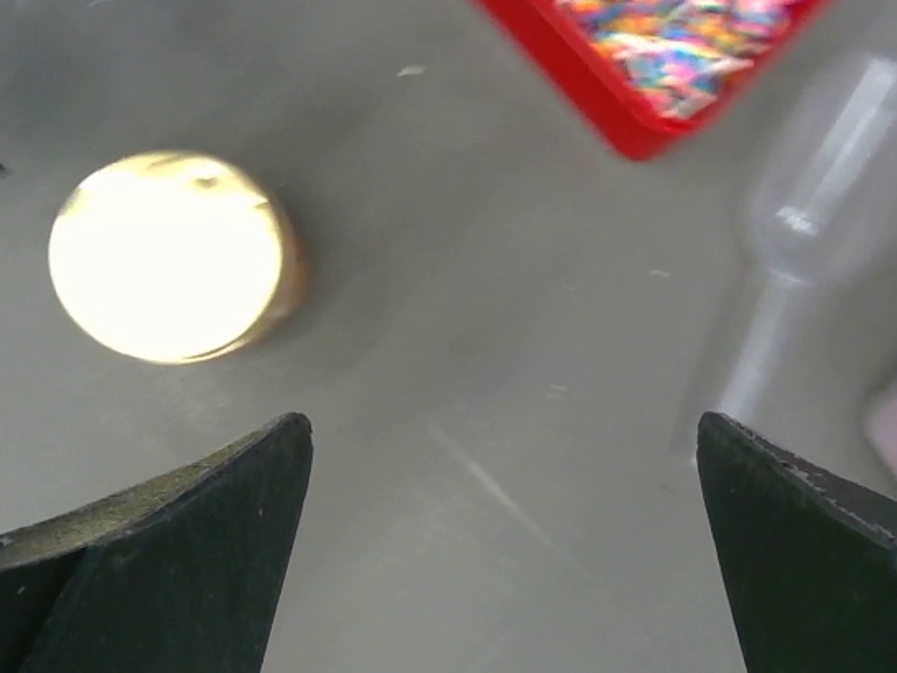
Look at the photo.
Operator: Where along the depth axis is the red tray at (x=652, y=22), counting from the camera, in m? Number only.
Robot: 0.326
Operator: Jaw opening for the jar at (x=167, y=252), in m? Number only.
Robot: 0.089
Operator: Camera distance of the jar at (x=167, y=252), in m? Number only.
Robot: 0.247
